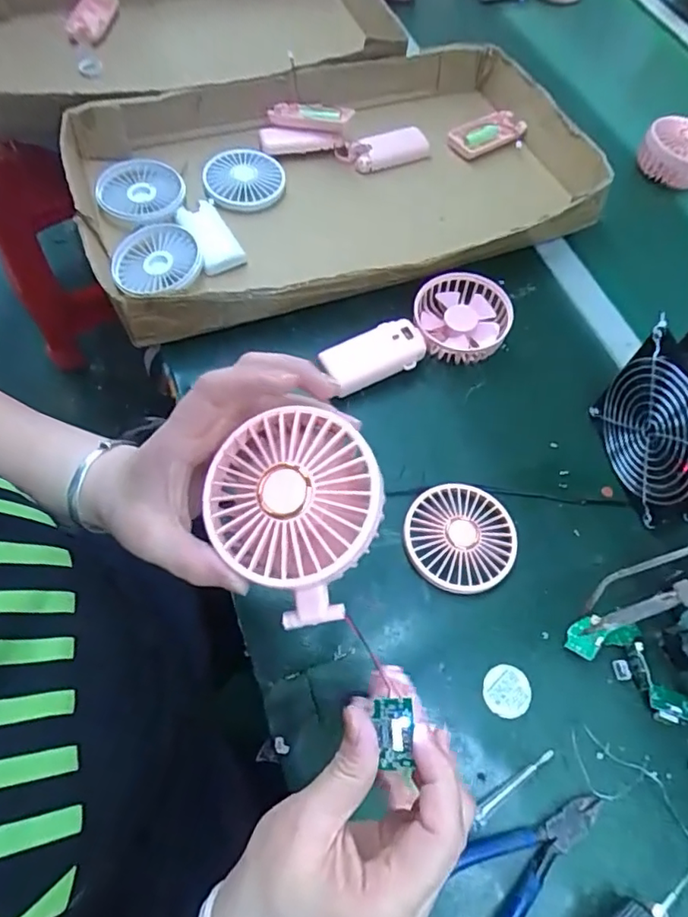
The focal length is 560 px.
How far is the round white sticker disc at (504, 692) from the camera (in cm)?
40.5
